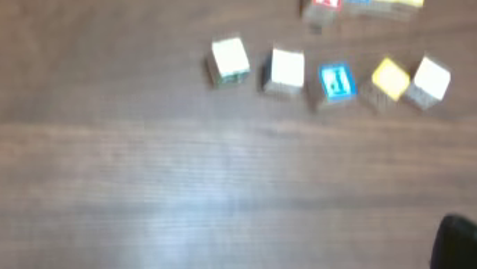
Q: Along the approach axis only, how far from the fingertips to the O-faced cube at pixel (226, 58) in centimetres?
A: Looking down the gripper's axis, the fingertips are behind the O-faced cube at pixel (226, 58) by 30.3 centimetres.
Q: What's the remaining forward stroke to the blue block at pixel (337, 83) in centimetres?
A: Ignoring sideways offset, the blue block at pixel (337, 83) is ahead of the fingertips along the approach axis by 29.9 centimetres.
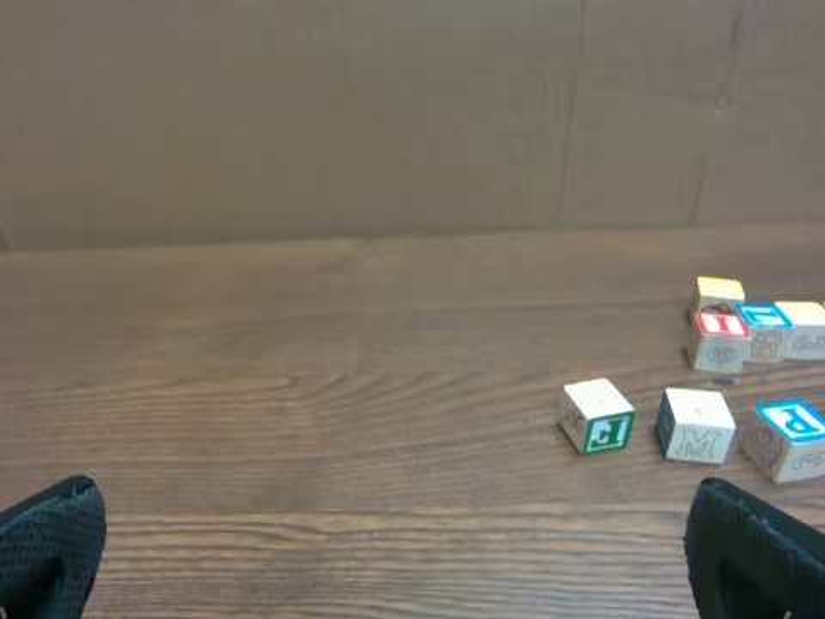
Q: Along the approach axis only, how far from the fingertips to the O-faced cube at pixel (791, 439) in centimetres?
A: Looking down the gripper's axis, the fingertips are behind the O-faced cube at pixel (791, 439) by 15.7 centimetres.
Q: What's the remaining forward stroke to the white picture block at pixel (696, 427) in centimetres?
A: Ignoring sideways offset, the white picture block at pixel (696, 427) is ahead of the fingertips along the approach axis by 17.1 centimetres.
